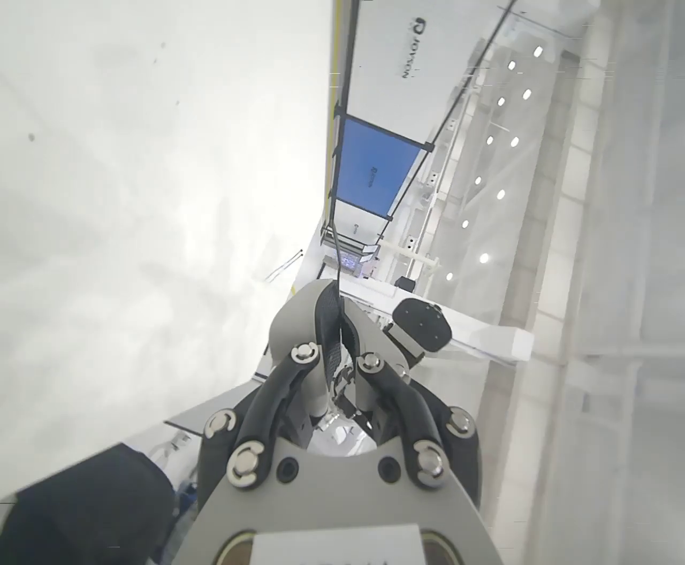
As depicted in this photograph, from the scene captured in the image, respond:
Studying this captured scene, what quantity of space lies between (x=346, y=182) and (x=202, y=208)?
9.667 feet

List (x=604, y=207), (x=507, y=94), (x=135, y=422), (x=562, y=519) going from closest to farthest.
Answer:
(x=135, y=422)
(x=562, y=519)
(x=604, y=207)
(x=507, y=94)

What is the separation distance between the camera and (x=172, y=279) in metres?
0.228

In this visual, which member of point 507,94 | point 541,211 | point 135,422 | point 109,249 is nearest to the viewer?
point 109,249

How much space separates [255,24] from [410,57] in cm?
214.8

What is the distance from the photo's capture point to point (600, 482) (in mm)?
2737

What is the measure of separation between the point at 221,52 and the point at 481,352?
4626 mm

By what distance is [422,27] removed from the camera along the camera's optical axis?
4.951ft

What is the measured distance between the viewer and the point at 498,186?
16.355 ft

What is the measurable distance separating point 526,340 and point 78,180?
178.66 inches

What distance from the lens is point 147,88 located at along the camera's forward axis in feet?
0.463

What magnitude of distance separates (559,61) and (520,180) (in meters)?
2.236

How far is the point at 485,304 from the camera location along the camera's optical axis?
450.3cm

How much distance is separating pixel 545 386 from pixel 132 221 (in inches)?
187.81

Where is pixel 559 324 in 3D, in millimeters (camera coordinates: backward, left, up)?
(-3595, -3311, -390)

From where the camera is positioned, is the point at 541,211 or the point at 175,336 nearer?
the point at 175,336

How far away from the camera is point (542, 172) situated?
4.278 metres

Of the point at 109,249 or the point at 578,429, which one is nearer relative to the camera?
the point at 109,249

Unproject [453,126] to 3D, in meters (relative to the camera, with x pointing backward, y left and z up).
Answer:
(-5.714, -2.718, 4.122)

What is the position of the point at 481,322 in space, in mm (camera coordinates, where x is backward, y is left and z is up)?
(-4038, -2383, -405)

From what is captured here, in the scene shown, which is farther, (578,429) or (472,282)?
(472,282)

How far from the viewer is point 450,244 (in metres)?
5.607

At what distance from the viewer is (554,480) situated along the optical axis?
124.46 inches
